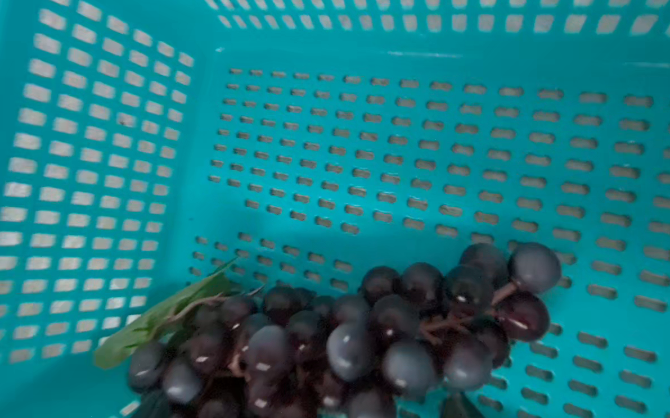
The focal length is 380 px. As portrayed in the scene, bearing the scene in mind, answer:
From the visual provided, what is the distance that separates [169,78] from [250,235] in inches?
3.69

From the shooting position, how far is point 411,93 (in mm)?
184

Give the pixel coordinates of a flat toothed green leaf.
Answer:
(161, 317)

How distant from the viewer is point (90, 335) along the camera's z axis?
20.1 centimetres

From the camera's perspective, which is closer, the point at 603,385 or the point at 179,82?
the point at 603,385

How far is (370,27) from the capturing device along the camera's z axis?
17.7 centimetres

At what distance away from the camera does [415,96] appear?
0.184 m

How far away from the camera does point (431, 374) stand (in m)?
0.141

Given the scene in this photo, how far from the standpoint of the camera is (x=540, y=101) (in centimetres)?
16.5

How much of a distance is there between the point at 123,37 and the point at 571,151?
0.212 meters

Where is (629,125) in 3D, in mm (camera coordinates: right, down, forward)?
(117, -31, 154)

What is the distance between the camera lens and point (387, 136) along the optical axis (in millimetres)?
188

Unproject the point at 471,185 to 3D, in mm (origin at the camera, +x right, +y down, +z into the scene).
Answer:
(61, -10, 173)

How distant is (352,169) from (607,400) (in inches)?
5.43

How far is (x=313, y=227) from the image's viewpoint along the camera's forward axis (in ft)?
0.654

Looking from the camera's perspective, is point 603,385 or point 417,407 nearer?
point 603,385

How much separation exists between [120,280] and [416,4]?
20.1 cm

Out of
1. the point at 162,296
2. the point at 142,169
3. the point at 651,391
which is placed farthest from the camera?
the point at 162,296
